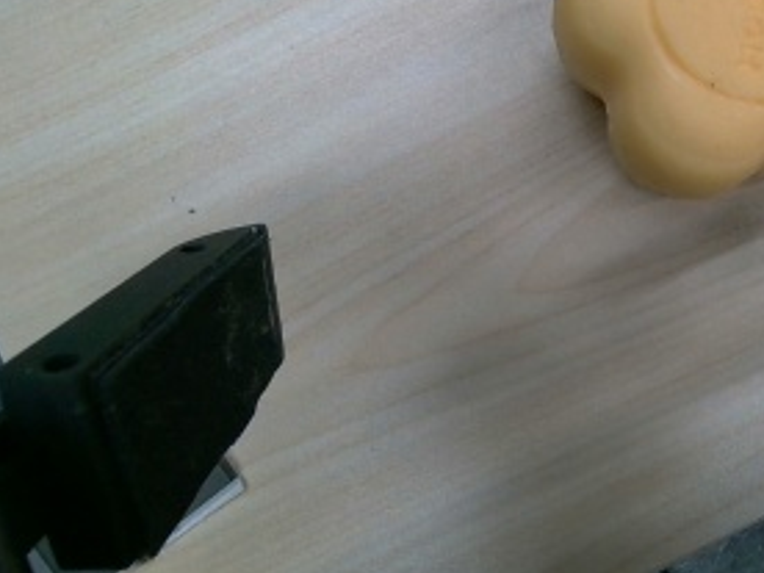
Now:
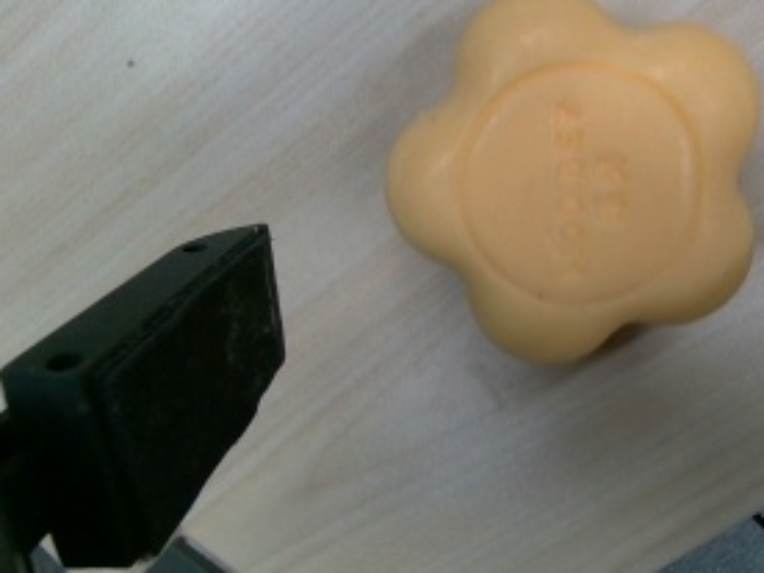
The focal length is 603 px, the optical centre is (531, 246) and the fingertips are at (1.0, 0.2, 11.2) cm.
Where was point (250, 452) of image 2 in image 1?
[300, 312]
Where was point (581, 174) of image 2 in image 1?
out of view
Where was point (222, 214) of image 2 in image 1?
[340, 50]
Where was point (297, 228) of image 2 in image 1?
[417, 76]
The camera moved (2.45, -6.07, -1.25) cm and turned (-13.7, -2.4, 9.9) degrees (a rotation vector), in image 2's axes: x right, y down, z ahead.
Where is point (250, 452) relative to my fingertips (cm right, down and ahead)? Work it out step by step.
Match in image 1: (300, 312)
Lens distortion: small
Corrected for the turn = (300, 312) rotated by (13.7, 2.4, -9.9) degrees = (332, 204)
Parallax in y = 204 − 452 = -248 px
Pixels from centre = 204 − 246 = -42 px
Depth = (focal length × move down − pixels from centre × move ahead) ÷ parallax = (603 × (-6.07) − (-42) × (-1.25)) ÷ (-248) = (-3660.21 − 52.5) ÷ (-248) = -3712.71 ÷ (-248) = 15.0 cm
Right of the camera = (x − centre x) × depth ÷ focal length = (250 − 531) × 15.0 ÷ 603 = -7.0 cm
Down from the camera = (y − centre y) × depth ÷ focal length = (452 − 246) × 15.0 ÷ 603 = 5.1 cm
Offset = (right, down, depth) − fingertips = (-7.0, 5.1, 15.0) − (1.0, 0.2, 11.2) = (-8.0, 4.9, 3.8) cm
Would the fingertips close on that exact spot? no
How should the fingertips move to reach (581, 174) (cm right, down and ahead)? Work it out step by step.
Match in image 1: out of view, so can't triangulate
Depth ≈ 9.3 cm
Right of the camera = (x − centre x) × depth ÷ focal length = (581 − 531) × 9.3 ÷ 603 = 0.8 cm
Down from the camera = (y − centre y) × depth ÷ focal length = (174 − 246) × 9.3 ÷ 603 = -1.1 cm
Offset = (right, down, depth) − fingertips = (0.8, -1.1, 9.3) − (1.0, 0.2, 11.2) = (-0.2, -1.3, -1.9) cm
Would the fingertips close on that exact spot? no
